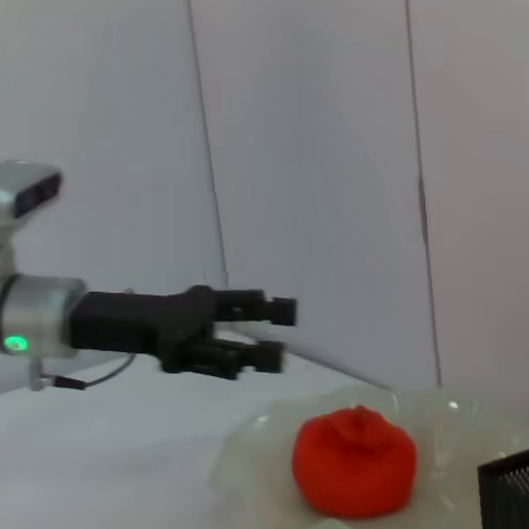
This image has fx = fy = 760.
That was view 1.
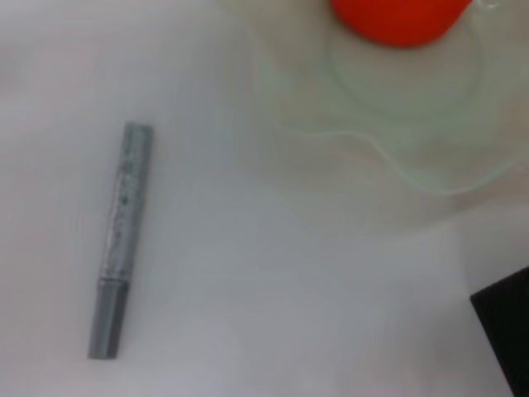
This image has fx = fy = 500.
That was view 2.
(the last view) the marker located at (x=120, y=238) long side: 11.1 cm.
